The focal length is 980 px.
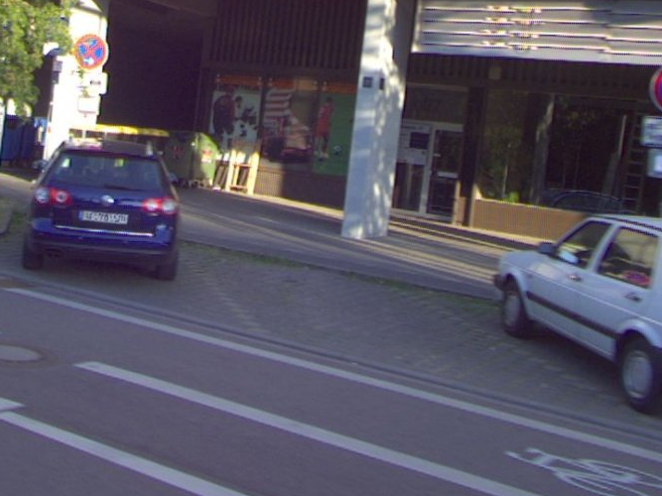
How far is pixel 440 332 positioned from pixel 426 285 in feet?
8.48

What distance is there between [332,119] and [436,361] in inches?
594

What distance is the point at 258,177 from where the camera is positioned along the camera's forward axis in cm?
2456

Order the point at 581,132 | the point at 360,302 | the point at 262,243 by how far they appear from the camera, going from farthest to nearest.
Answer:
1. the point at 581,132
2. the point at 262,243
3. the point at 360,302

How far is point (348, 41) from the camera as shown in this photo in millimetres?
23434

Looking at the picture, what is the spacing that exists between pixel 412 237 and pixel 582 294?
9.41 m

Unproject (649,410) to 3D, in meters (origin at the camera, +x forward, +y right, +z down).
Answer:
(8.18, 2.40, 1.17)

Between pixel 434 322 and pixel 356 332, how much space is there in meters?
1.34

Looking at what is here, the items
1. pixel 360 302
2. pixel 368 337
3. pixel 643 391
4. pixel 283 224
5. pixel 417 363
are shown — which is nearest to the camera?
pixel 643 391

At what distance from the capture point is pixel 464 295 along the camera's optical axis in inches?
498

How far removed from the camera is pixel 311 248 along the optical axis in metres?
15.2

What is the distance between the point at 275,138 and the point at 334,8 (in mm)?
3392

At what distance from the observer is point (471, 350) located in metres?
9.72

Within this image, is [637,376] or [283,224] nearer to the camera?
[637,376]

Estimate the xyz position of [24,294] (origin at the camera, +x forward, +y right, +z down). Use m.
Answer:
(9.53, -3.06, 0.46)

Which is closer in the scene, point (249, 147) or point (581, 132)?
point (249, 147)

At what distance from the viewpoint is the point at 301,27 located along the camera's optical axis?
2400cm

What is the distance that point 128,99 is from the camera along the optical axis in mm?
33439

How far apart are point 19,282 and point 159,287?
1554 millimetres

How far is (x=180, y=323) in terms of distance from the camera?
9193 millimetres

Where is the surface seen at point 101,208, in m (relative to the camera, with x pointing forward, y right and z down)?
(10.12, -2.41, -0.39)

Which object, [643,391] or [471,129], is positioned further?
[471,129]

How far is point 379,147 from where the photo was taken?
17.4 metres
